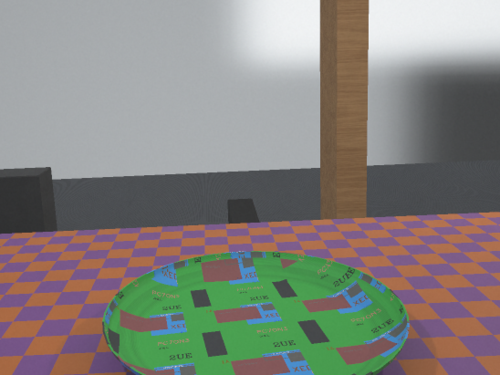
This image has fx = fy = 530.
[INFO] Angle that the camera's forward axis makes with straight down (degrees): 76 degrees
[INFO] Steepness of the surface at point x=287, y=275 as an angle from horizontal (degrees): 26 degrees
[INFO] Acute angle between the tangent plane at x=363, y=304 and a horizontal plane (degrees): 26 degrees
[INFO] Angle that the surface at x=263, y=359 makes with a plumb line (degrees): 90 degrees
